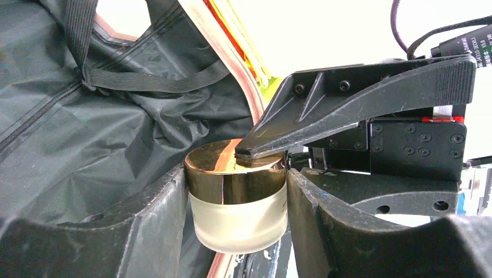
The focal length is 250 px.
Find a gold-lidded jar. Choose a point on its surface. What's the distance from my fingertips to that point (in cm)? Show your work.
Where the fingertips would meet: at (237, 171), depth: about 14.9 cm
Gold-lidded jar: at (236, 186), depth: about 11.6 cm
Forward = object depth - fingertip depth = 11.6 - 14.9 = -3.3 cm
Right of the fingertips: about 0.0 cm
Down from the fingertips: about 0.3 cm
Total distance = sqrt(forward^2 + right^2 + down^2) = sqrt((-3.3)^2 + 0.0^2 + 0.3^2) = 3.3 cm
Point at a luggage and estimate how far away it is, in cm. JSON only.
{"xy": [96, 144], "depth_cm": 26.0}
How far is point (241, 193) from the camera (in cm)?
11.6
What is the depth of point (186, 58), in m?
0.334
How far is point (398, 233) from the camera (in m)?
0.043
